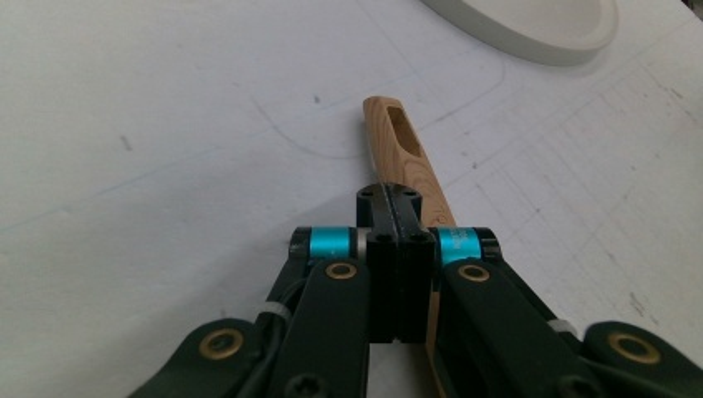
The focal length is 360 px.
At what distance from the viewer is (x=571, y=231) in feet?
0.522

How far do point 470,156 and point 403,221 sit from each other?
3.51 inches

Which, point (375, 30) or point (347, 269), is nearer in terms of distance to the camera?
point (347, 269)

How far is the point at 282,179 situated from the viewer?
0.395ft

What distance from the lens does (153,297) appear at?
0.093 meters

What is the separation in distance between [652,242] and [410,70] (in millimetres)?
147

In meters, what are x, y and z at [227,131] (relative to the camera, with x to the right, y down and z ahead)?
(-0.042, -0.023, 0.121)

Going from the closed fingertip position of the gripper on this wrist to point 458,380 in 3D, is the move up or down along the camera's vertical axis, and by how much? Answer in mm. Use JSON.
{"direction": "down", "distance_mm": 26}

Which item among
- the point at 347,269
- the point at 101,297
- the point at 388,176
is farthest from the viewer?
the point at 388,176

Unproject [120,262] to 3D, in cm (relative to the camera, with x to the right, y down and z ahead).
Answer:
(-6.1, 1.7, 9.4)

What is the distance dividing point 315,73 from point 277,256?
0.078 metres

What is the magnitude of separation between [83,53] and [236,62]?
4.7cm

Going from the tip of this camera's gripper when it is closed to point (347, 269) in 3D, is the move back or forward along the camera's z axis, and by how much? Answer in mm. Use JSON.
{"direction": "back", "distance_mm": 45}

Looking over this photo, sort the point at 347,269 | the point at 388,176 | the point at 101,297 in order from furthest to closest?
the point at 388,176 → the point at 101,297 → the point at 347,269

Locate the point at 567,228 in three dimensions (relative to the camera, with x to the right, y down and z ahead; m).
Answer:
(0.096, 0.013, 0.159)

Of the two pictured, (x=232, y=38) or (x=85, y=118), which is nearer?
(x=85, y=118)

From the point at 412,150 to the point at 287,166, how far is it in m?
0.043

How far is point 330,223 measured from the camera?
0.392 feet

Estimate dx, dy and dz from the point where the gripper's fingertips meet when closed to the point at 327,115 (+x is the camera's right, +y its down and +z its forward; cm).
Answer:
(-1.9, -4.0, 2.5)

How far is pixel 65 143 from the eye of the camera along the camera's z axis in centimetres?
10.1

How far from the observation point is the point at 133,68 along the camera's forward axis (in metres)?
0.118

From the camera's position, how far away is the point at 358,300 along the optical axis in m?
0.060

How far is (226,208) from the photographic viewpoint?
109mm

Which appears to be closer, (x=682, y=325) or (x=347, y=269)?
(x=347, y=269)

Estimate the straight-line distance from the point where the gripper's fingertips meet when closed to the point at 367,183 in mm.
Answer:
20

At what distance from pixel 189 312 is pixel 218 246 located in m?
0.019

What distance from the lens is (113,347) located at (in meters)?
0.086
